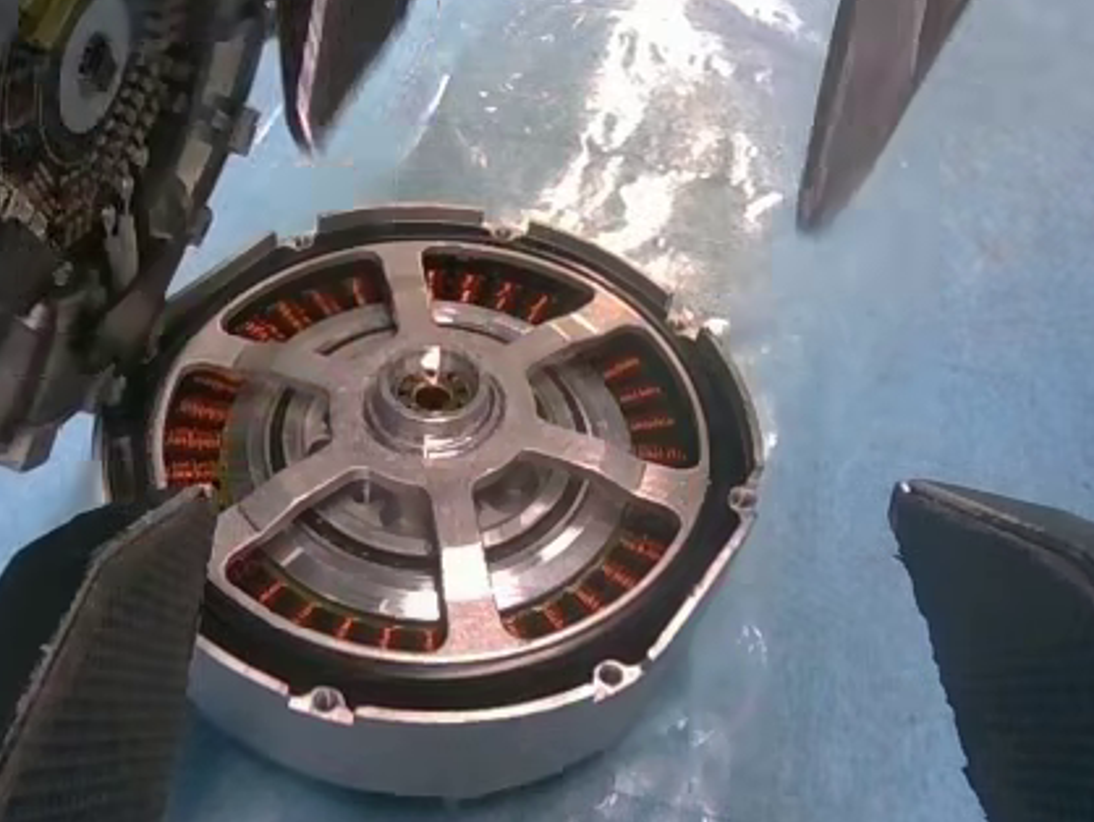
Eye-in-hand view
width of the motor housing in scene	0.08 m
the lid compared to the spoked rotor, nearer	the lid
